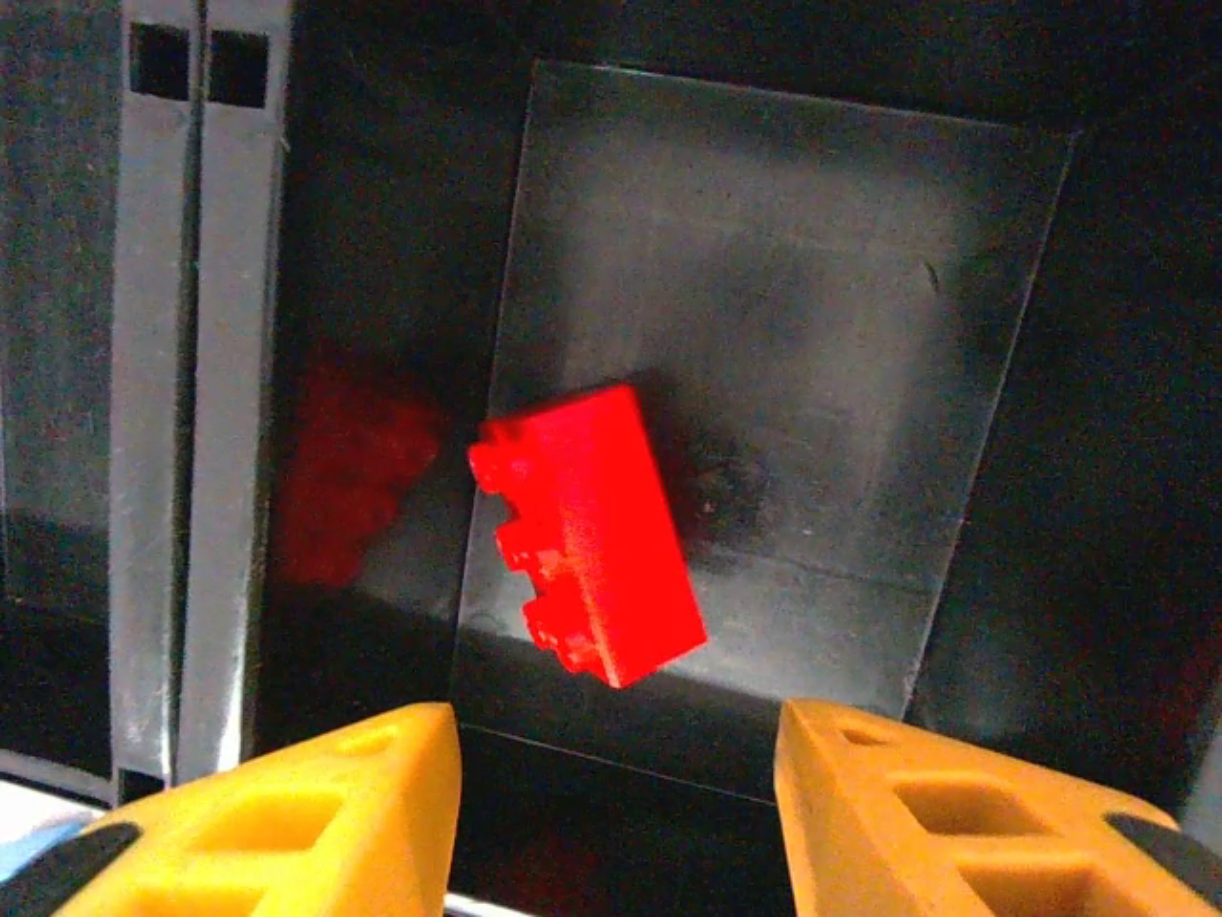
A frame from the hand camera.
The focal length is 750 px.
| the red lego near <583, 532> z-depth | 5.0 in |
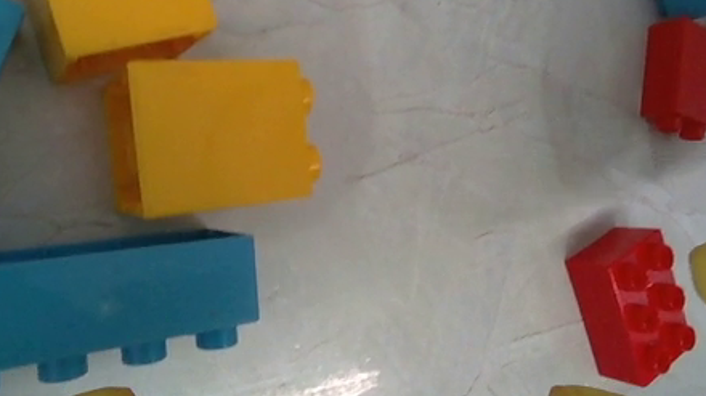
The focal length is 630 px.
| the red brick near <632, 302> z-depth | 8.6 in |
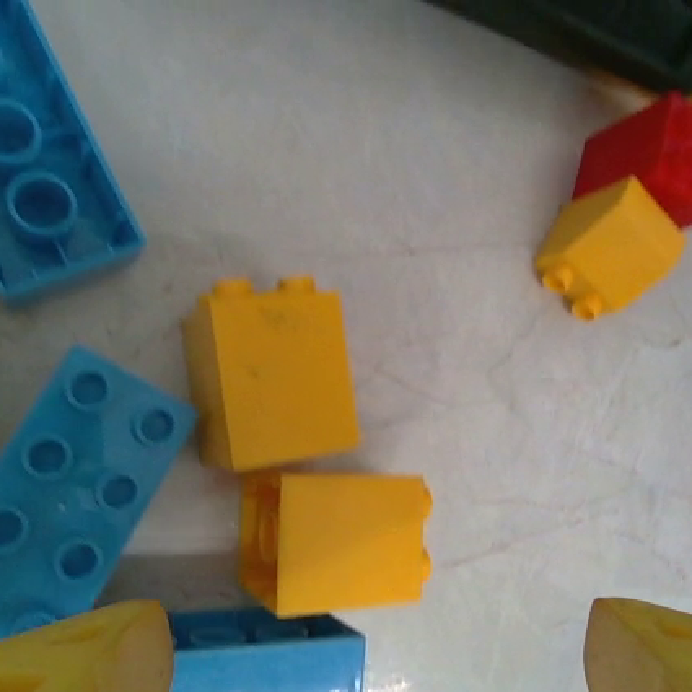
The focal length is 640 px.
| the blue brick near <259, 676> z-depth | 5.5 in |
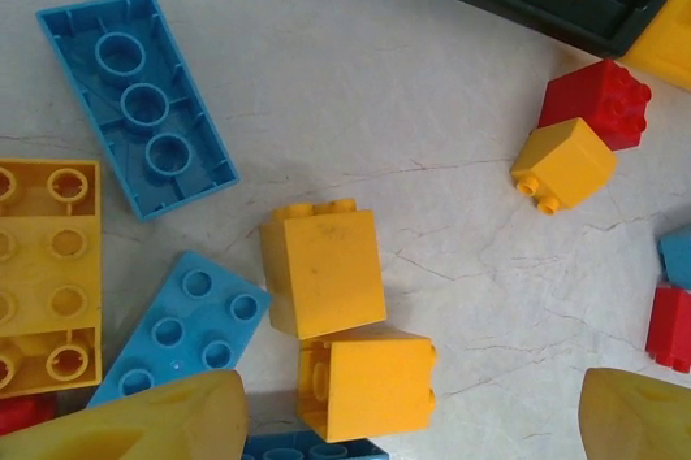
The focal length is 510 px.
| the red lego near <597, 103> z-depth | 9.1 in |
